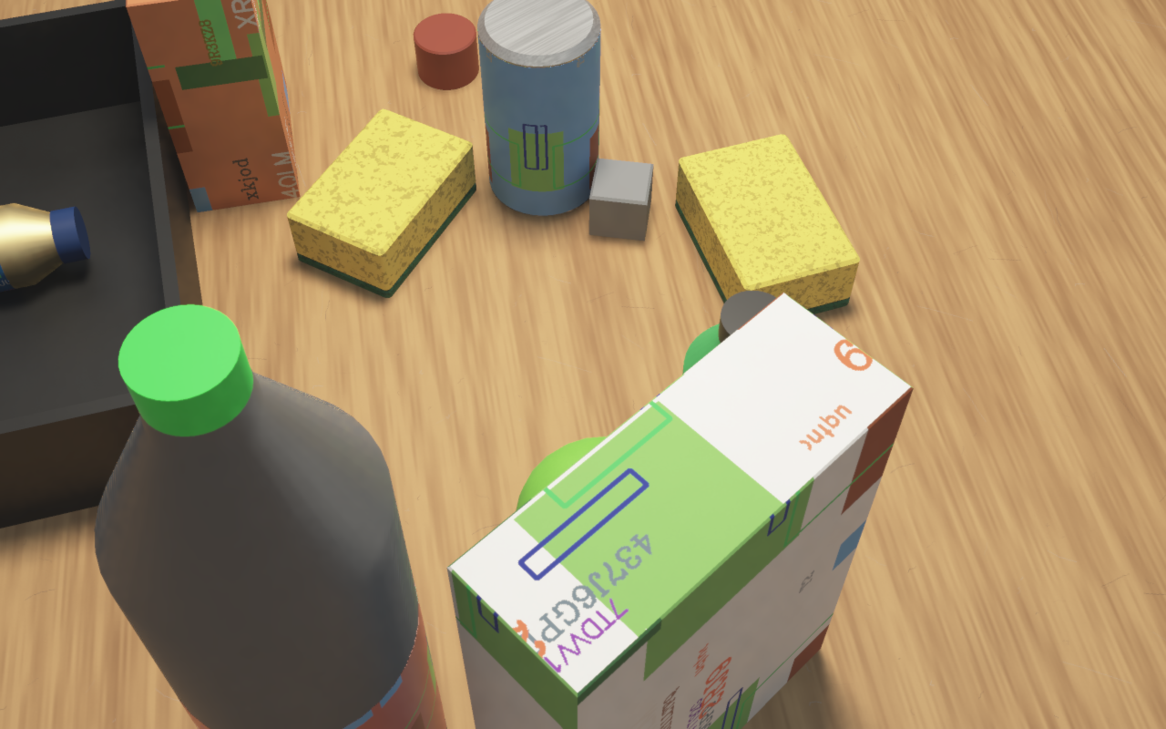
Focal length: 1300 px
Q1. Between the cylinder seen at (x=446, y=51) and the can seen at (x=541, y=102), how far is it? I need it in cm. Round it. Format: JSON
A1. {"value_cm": 14}

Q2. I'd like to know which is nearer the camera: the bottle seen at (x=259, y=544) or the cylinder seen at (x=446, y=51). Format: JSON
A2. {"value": "bottle"}

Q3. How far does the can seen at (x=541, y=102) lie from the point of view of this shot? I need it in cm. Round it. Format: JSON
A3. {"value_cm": 70}

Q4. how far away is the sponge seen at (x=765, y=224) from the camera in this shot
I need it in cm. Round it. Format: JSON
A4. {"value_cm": 72}

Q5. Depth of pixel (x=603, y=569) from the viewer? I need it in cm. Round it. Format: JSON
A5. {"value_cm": 40}

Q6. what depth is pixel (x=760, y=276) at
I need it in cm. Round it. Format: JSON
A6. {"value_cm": 69}

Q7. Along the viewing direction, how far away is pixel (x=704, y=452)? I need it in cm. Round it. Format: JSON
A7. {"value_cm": 42}

